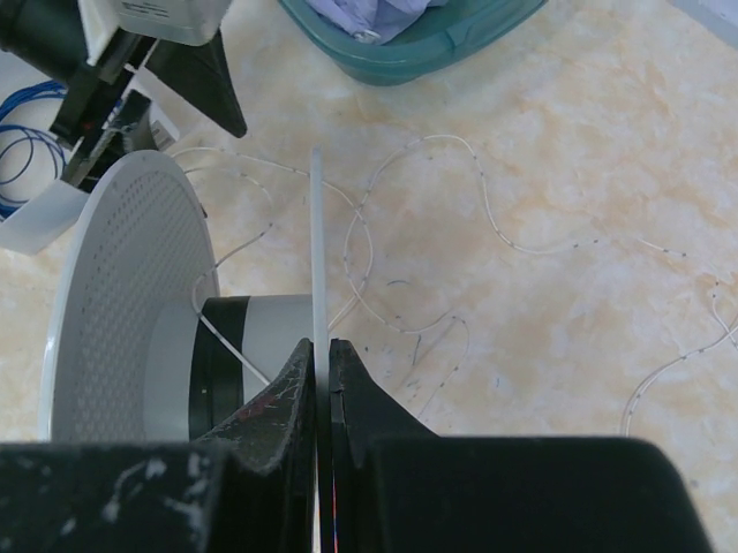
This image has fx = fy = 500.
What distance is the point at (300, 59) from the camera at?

17.2 in

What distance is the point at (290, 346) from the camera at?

7.0 in

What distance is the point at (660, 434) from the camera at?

15.1 in

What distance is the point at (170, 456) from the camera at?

1.3 in

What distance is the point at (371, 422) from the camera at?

3.4 in

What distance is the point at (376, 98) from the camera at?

17.0 in

